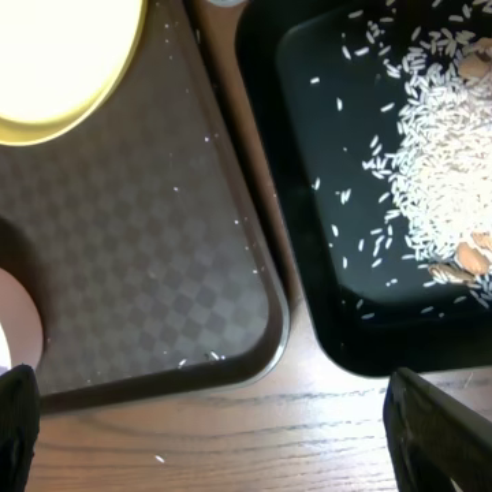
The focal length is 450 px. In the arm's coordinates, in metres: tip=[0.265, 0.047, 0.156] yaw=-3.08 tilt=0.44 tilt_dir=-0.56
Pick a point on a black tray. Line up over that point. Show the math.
Black tray: pixel (294, 33)
Where the gripper would land: (308, 266)
Offset right in the picture ≈ -0.014 m
Offset up in the picture ≈ 0.118 m
Picture right, in the arm's axes = (cos(yaw), sin(yaw)) = (cos(-3.08), sin(-3.08)) = (-0.998, -0.062)
Picture up, in the arm's axes = (-sin(yaw), cos(yaw)) = (0.062, -0.998)
Move = offset right × picture right + offset up × picture up = -0.014 × (-0.998, -0.062) + 0.118 × (0.062, -0.998) = (0.021, -0.117) m
Target = tip + move = (0.265, 0.047) + (0.021, -0.117) = (0.286, -0.070) m
Distance to move = √(0.021² + (-0.117)²) = 0.119 m
Already lined up (within 0.02 m)? 0.119 ≥ 0.02, so no
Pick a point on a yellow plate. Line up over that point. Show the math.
Yellow plate: pixel (23, 60)
Where the gripper would land: (308, 266)
Offset right in the picture ≈ -0.191 m
Offset up in the picture ≈ 0.118 m
Picture right, in the arm's axes = (cos(yaw), sin(yaw)) = (cos(-3.08), sin(-3.08)) = (-0.998, -0.062)
Picture up, in the arm's axes = (-sin(yaw), cos(yaw)) = (0.062, -0.998)
Move = offset right × picture right + offset up × picture up = -0.191 × (-0.998, -0.062) + 0.118 × (0.062, -0.998) = (0.198, -0.106) m
Target = tip + move = (0.265, 0.047) + (0.198, -0.106) = (0.463, -0.059) m
Distance to move = √(0.198² + (-0.106)²) = 0.225 m
Already lined up (within 0.02 m)? 0.225 ≥ 0.02, so no
